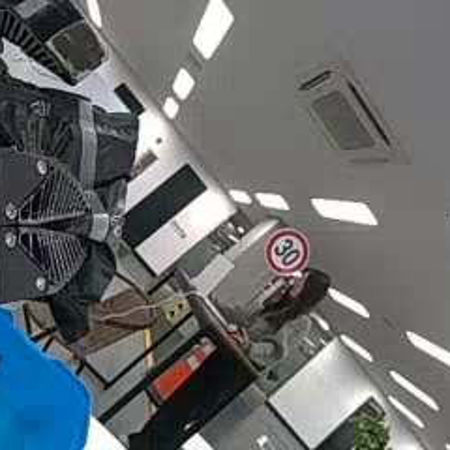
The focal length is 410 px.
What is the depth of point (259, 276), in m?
6.446
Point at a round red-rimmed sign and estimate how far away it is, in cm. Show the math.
Position in the image: (287, 250)
Endpoints: (286, 229), (286, 274)
Size in the image = 274 − 229 = 45 px
Real size ≈ 44.7 cm
Depth = focal length × real size ÷ size in the image = 410 × 44.7 ÷ 45 = 407.3 cm
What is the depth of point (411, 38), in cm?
225.9
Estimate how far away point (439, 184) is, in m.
2.905
